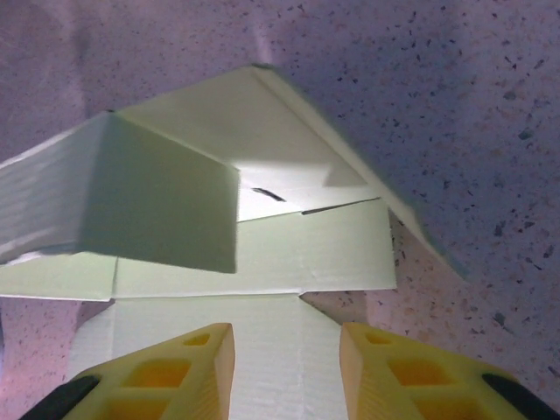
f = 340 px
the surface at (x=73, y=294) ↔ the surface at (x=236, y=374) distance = 11.9 cm
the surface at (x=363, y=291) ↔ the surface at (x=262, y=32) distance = 16.1 cm
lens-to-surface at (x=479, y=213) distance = 12.9 cm
